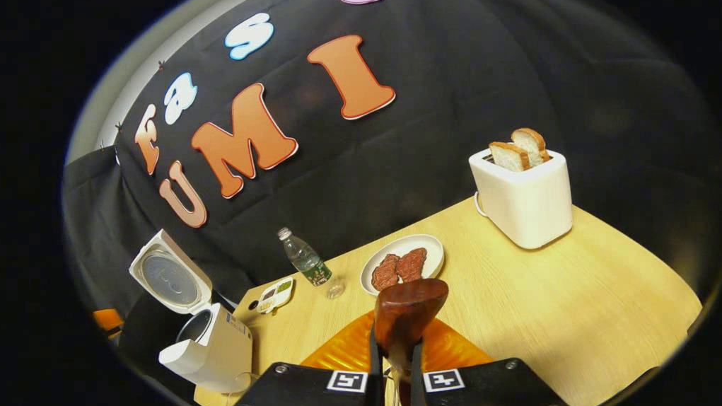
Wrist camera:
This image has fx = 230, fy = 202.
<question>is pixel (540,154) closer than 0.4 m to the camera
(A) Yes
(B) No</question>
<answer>(A)</answer>
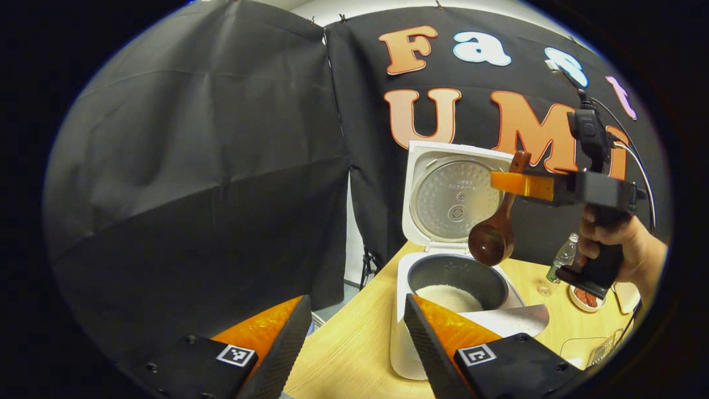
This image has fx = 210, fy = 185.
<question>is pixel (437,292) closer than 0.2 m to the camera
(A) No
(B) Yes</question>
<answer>(A)</answer>
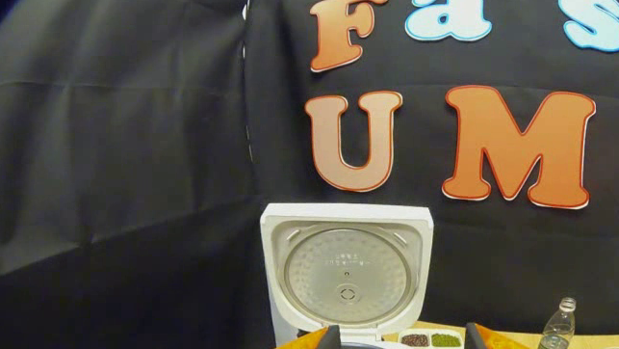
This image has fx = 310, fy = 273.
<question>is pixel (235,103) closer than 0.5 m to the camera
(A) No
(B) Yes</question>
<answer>(A)</answer>
